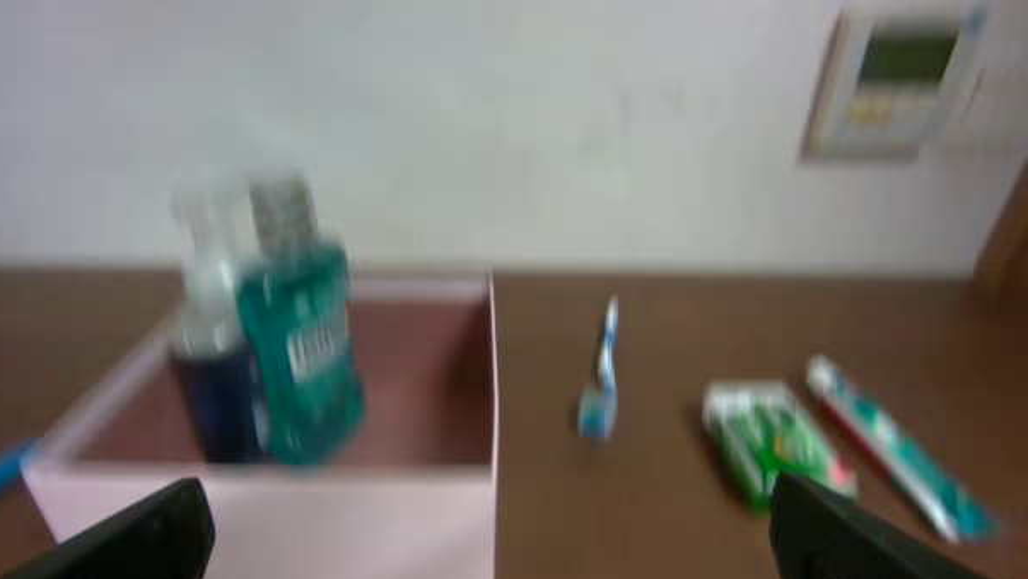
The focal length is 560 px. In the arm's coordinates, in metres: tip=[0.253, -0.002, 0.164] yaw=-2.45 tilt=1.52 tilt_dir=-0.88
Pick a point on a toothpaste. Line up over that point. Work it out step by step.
Toothpaste: at (962, 521)
Going straight down, the gripper lands: below the image
Error right in the image ≈ 0.267 m
Error up in the image ≈ 0.148 m
Image right, in the arm's axes = (cos(yaw), sin(yaw)) = (cos(-2.45), sin(-2.45)) = (-0.770, -0.638)
Image up, in the arm's axes = (-sin(yaw), cos(yaw)) = (0.638, -0.770)
Move = error right · image right + error up · image up = 0.267 · (-0.770, -0.638) + 0.148 · (0.638, -0.770) = (-0.111, -0.284) m
New position = tip + move = (0.253, -0.002) + (-0.111, -0.284) = (0.142, -0.286) m
Distance to move = √((-0.111)² + (-0.284)²) = 0.305 m
Lined up already (within 0.02 m)? 0.305 ≥ 0.02, so no
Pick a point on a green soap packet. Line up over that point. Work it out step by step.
Green soap packet: at (760, 426)
Going straight down, the gripper lands: below the image
Error right in the image ≈ 0.176 m
Error up in the image ≈ 0.203 m
Image right, in the arm's axes = (cos(yaw), sin(yaw)) = (cos(-2.45), sin(-2.45)) = (-0.770, -0.638)
Image up, in the arm's axes = (-sin(yaw), cos(yaw)) = (0.638, -0.770)
Move = error right · image right + error up · image up = 0.176 · (-0.770, -0.638) + 0.203 · (0.638, -0.770) = (-0.006, -0.269) m
New position = tip + move = (0.253, -0.002) + (-0.006, -0.269) = (0.247, -0.271) m
Distance to move = √((-0.006)² + (-0.269)²) = 0.269 m
Lined up already (within 0.02 m)? 0.269 ≥ 0.02, so no
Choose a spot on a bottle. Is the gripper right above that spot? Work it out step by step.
Bottle: at (294, 291)
Going straight down, the gripper lands: below the image
Error right in the image ≈ -0.097 m
Error up in the image ≈ 0.193 m
Image right, in the arm's axes = (cos(yaw), sin(yaw)) = (cos(-2.45), sin(-2.45)) = (-0.770, -0.638)
Image up, in the arm's axes = (-sin(yaw), cos(yaw)) = (0.638, -0.770)
Move = error right · image right + error up · image up = -0.097 · (-0.770, -0.638) + 0.193 · (0.638, -0.770) = (0.198, -0.087) m
New position = tip + move = (0.253, -0.002) + (0.198, -0.087) = (0.451, -0.089) m
Distance to move = √(0.198² + (-0.087)²) = 0.216 m
Lined up (within 0.02 m)? 0.216 ≥ 0.02, so no
